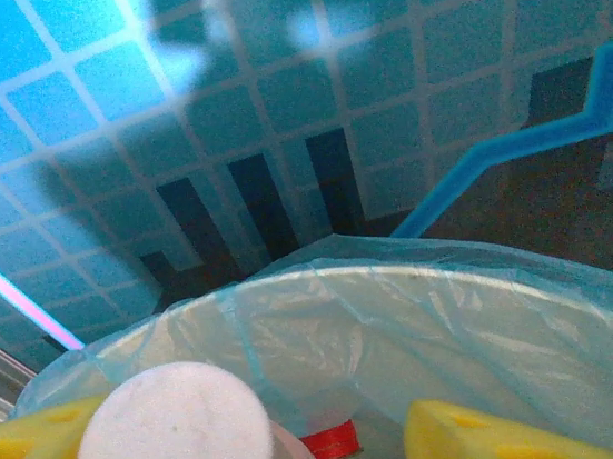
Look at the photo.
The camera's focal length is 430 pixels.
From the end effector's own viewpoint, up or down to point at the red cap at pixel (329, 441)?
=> Down
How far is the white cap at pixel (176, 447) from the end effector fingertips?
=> 32 millimetres
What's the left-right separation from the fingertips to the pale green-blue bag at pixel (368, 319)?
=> 34 millimetres to the right
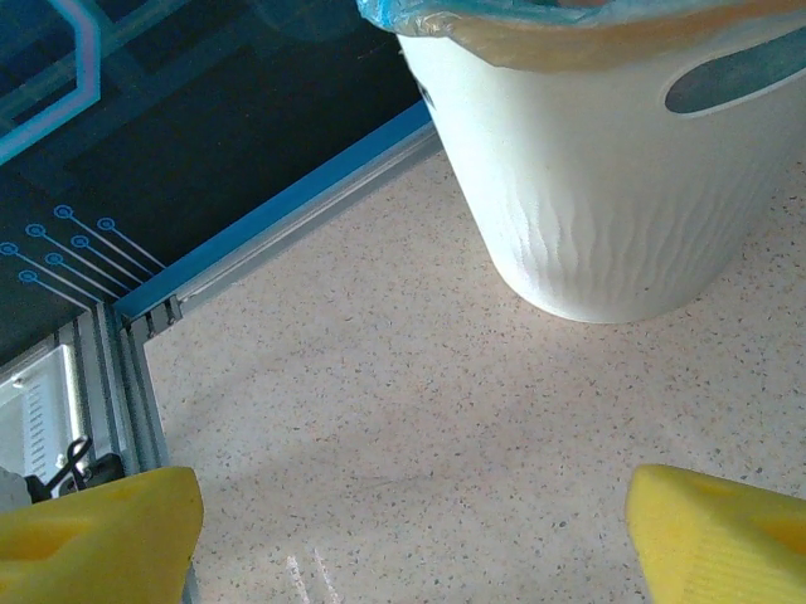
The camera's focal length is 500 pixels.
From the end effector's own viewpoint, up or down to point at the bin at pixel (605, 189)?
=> Up
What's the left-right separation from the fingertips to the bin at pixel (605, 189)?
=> 102 millimetres to the right
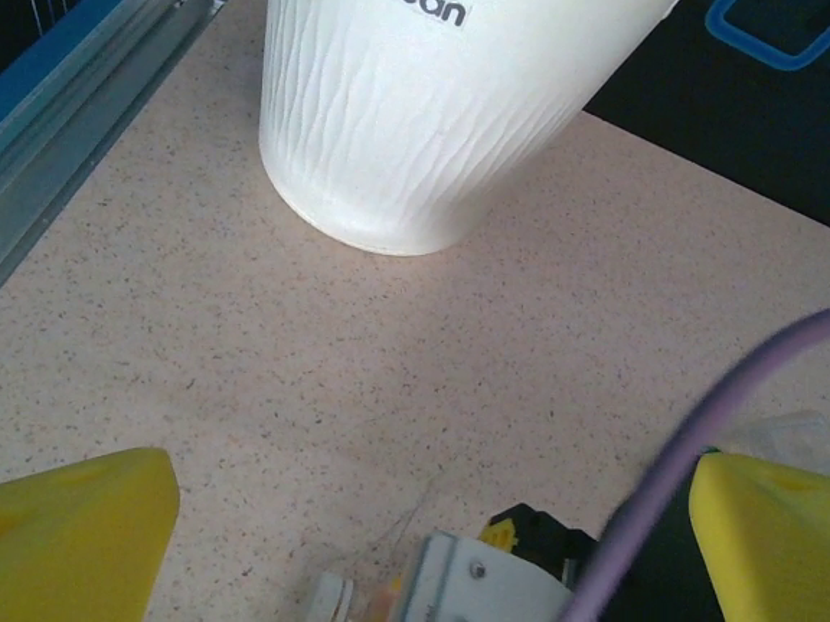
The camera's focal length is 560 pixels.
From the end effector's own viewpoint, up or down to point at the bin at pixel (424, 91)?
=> Up
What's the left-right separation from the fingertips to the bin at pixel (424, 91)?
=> 6 millimetres to the left
